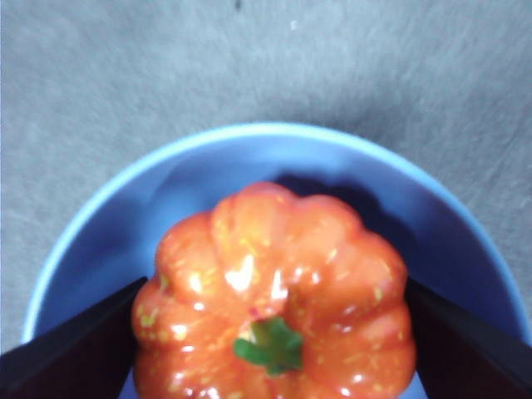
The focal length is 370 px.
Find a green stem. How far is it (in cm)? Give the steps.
Pixel: (270, 344)
Edge pixels: (250, 328), (295, 369)
Span in pixels = sqrt((295 - 250)**2 + (369 - 328)**2) = 61 px
True span ~ 1.4 cm
Distance from the camera = focal length * true span / span in pixels = 370 * 1.4 / 61 = 8.5 cm
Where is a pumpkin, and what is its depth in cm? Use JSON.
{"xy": [273, 291], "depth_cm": 9.1}
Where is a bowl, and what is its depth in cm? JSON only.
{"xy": [100, 242], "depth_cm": 11.4}
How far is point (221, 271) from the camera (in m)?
0.092
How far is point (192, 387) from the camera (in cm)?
8.6
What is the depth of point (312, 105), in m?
0.158
